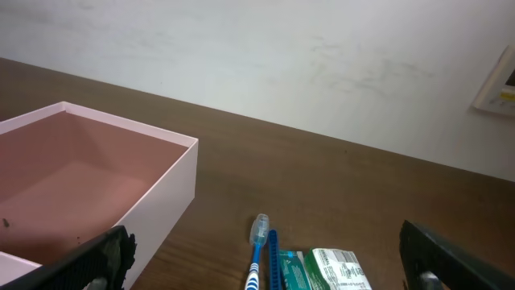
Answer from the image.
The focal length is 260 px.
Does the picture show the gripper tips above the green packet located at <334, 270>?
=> Yes.
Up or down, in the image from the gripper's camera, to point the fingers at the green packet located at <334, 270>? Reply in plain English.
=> Down, in the camera frame.
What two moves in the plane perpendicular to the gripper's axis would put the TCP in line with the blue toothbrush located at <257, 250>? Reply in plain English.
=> It's 0.002 m to the right and 0.162 m down in the gripper's frame.
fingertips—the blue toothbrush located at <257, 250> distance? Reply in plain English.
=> 0.220 m from the fingertips.
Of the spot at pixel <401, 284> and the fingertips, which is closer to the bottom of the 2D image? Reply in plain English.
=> The spot at pixel <401, 284> is closer to the bottom edge than the fingertips.
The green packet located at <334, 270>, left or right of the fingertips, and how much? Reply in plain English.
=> My estimate is 0.078 m to the right.
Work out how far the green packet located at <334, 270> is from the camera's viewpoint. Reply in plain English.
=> Roughly 0.258 m from the viewpoint.
